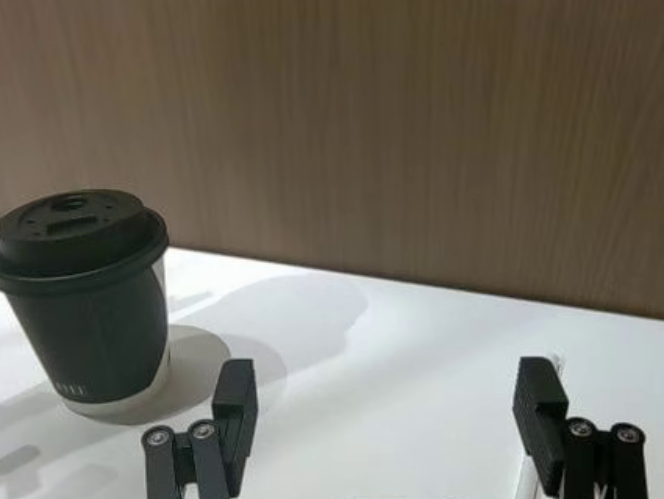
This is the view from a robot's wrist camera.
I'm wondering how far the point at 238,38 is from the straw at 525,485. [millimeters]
Around 324 mm, point to point.
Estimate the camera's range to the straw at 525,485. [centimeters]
About 28.1 cm from the camera.
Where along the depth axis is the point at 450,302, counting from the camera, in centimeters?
42.2 cm.
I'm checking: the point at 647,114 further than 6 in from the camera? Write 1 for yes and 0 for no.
1
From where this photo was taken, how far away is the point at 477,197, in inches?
That's 15.9 in.
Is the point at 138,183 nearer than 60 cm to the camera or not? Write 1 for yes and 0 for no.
1
